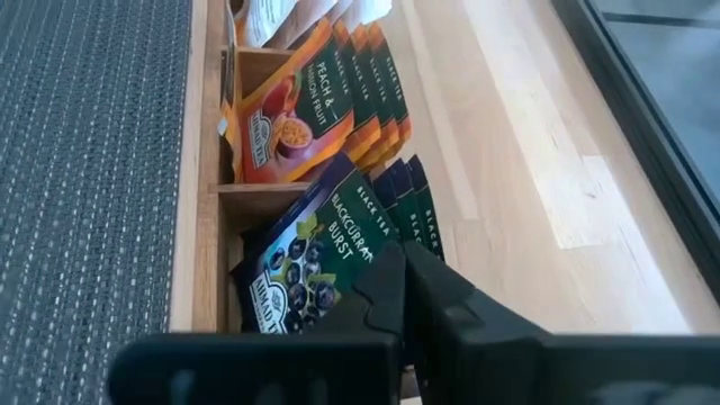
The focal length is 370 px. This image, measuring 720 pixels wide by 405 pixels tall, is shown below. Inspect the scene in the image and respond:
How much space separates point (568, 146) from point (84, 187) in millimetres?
303

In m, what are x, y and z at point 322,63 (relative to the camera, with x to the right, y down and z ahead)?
(-0.016, -0.063, 0.165)

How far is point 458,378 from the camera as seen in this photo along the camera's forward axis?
0.200ft

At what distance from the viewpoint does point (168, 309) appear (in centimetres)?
16.2

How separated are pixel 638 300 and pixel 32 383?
0.305 metres

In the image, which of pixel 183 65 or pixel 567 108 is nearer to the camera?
pixel 183 65

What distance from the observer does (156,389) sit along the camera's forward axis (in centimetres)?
3.7

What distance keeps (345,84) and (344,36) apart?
2.6cm

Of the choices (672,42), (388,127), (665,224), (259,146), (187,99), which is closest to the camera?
(388,127)

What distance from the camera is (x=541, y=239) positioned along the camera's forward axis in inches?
8.90

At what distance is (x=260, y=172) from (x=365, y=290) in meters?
0.119

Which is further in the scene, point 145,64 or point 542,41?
point 542,41

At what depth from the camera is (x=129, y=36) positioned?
22.6 cm

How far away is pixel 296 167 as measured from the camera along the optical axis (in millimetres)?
166

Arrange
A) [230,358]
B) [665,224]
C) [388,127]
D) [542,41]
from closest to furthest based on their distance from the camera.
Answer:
1. [230,358]
2. [388,127]
3. [665,224]
4. [542,41]

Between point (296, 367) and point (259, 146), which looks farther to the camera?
point (259, 146)

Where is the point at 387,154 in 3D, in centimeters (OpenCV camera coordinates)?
(1.2, -2.0, 15.1)

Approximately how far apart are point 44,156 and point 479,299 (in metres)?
0.216

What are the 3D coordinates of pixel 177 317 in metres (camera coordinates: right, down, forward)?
(-0.080, 0.051, 0.161)

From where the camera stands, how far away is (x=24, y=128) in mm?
186

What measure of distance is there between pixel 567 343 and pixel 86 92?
251 mm

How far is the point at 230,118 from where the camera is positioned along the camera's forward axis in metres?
0.165

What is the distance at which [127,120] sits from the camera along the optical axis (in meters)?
0.201
